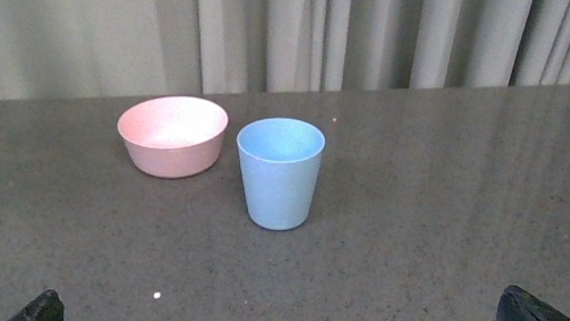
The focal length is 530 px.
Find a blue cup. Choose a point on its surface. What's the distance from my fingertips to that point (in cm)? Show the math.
Where the fingertips would meet: at (276, 302), depth ≈ 10.0 cm
Blue cup: at (285, 188), depth ≈ 45.5 cm
Forward = object depth - fingertip depth = 45.5 - 10.0 = 35.5 cm
Right of the fingertips ≈ 3.6 cm
Down from the fingertips ≈ -1.9 cm
Straight-line distance = √(forward² + right² + down²) = √(35.5² + 3.6² + (-1.9)²) = 35.7 cm
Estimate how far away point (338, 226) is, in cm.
49.4
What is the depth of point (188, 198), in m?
0.533
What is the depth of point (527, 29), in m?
0.710
